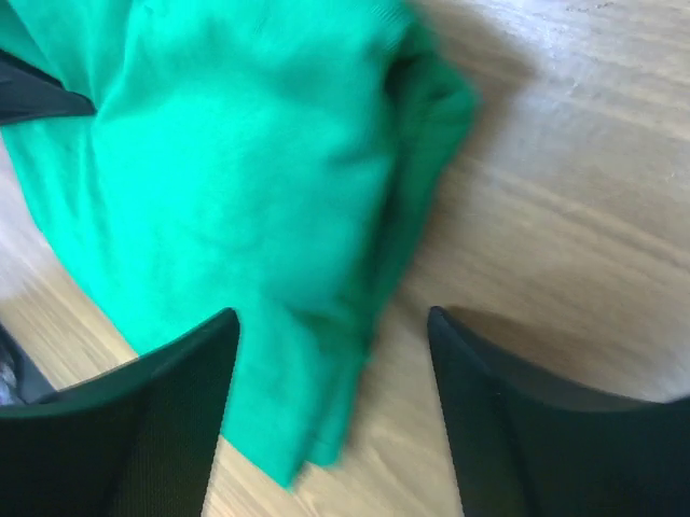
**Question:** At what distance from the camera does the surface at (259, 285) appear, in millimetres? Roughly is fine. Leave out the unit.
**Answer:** 164

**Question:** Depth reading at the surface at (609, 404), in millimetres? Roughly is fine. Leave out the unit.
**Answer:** 64

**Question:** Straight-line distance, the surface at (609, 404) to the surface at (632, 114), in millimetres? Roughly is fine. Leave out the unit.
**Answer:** 78

